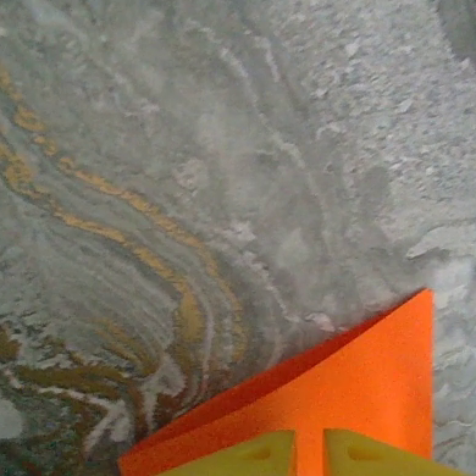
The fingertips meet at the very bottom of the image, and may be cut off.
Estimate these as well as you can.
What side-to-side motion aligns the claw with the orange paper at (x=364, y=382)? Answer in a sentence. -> Lining my fingers up with the orange paper at (x=364, y=382) takes a sideways move of 15 millimeters to the right.
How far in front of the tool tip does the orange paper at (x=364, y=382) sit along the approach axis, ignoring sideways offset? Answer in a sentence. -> The gripper's remaining advance to be level with the orange paper at (x=364, y=382) is 34 millimeters.
